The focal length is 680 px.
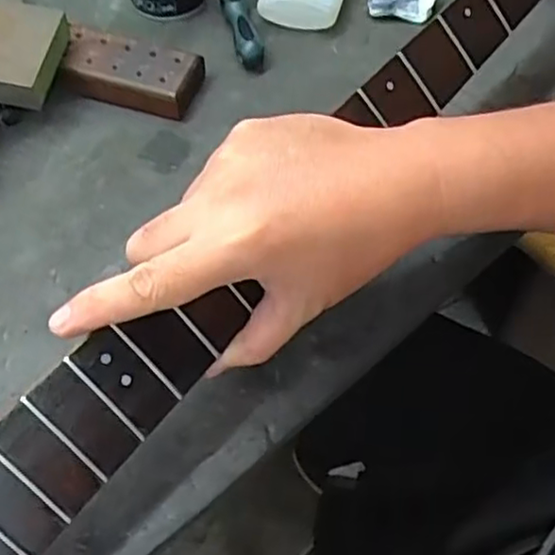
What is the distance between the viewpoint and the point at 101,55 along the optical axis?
0.48m

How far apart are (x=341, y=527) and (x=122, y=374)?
0.29 meters

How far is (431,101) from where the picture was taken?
0.40 meters

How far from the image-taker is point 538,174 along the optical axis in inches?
13.09

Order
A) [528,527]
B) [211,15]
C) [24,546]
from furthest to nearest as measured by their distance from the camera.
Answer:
[211,15], [528,527], [24,546]

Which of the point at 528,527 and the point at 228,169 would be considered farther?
the point at 528,527

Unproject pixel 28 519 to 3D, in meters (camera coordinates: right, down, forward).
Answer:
(-0.108, 0.105, 0.298)

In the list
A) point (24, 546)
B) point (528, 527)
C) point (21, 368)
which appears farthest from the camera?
point (528, 527)

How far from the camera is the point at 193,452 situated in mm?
351

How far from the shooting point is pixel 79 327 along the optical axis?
306 mm

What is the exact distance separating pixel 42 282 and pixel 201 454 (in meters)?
0.14

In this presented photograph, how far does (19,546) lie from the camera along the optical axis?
0.30 m

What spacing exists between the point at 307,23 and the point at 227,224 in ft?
0.93

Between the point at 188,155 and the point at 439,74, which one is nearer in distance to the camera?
the point at 439,74

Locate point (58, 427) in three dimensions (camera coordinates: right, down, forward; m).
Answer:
(-0.097, 0.067, 0.304)

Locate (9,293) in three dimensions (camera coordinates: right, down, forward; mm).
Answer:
(-159, 9, 401)

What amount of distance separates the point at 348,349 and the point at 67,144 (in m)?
0.24

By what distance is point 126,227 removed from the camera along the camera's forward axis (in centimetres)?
42.3

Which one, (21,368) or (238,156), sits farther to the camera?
(21,368)

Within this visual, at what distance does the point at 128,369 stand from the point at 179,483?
6.8 centimetres

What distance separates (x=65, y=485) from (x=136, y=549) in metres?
0.05

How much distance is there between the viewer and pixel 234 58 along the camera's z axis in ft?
1.63

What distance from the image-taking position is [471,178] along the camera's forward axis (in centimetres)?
32.3
